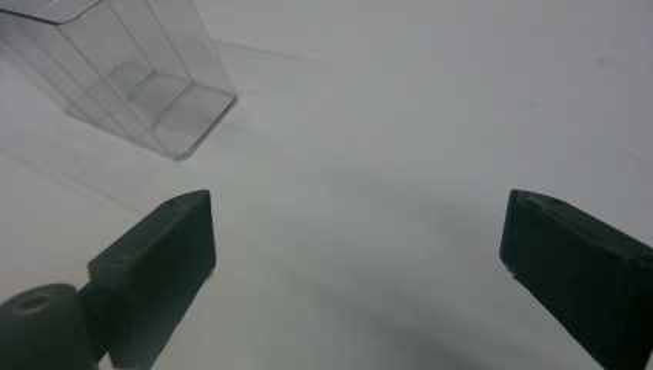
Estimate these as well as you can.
dist point column 34, row 281 to point column 408, row 221 (m): 0.187
box position in the image: column 130, row 76
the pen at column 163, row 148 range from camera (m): Pen not found
